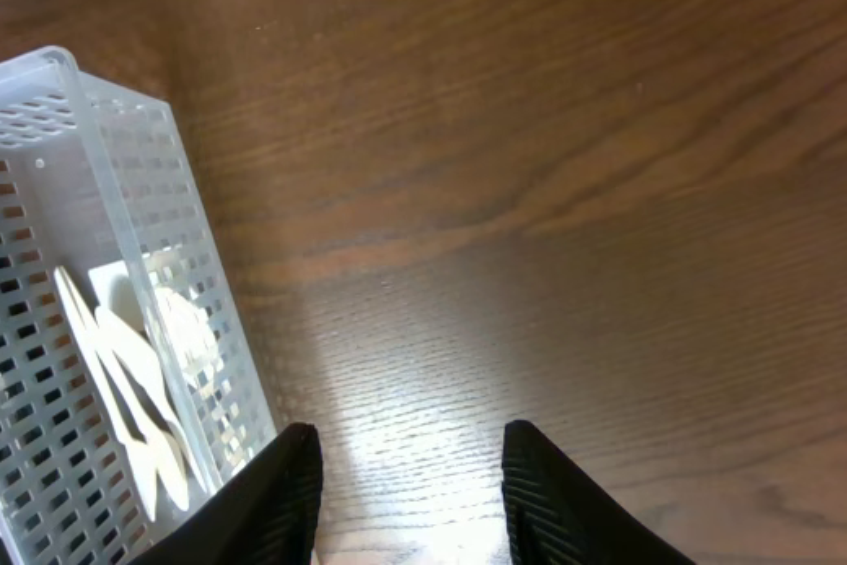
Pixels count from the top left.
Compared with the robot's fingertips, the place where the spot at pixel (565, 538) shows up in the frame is lower.
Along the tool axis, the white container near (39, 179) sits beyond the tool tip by 9.3 in.
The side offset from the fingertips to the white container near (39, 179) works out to 8.6 in left.
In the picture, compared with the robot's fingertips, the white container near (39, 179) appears higher.
